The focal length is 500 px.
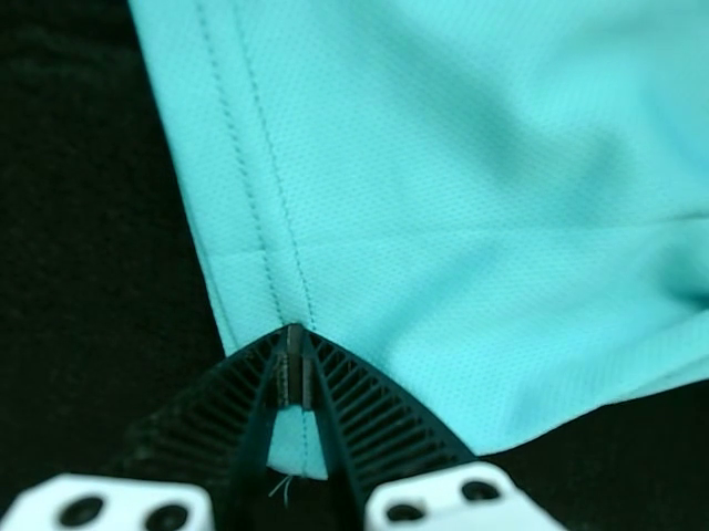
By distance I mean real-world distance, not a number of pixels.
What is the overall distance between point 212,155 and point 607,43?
0.113 meters

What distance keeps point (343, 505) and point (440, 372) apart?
0.059m

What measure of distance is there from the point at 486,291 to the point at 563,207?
3.2cm

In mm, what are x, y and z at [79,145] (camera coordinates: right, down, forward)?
(-74, -32, 143)

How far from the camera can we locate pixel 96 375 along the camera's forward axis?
0.153m

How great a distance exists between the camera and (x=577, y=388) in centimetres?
14.6

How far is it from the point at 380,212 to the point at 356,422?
0.198ft

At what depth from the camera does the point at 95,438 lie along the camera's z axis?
15.6cm

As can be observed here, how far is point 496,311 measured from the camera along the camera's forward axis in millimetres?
141

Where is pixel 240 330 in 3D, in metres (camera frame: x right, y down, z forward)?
(-0.026, 0.019, 0.131)

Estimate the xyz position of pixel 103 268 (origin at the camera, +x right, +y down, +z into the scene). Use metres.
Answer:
(-0.070, 0.003, 0.148)

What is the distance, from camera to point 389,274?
138 millimetres

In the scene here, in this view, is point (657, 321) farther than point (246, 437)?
Yes

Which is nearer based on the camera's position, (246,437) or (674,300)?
(246,437)

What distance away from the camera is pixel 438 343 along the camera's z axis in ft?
0.452

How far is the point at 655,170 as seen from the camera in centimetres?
13.9

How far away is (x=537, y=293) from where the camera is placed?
0.468 ft

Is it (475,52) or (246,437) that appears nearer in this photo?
(246,437)

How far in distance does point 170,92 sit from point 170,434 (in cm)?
8.3

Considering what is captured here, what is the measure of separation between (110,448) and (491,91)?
153mm

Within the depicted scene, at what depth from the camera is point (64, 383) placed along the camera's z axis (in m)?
0.152
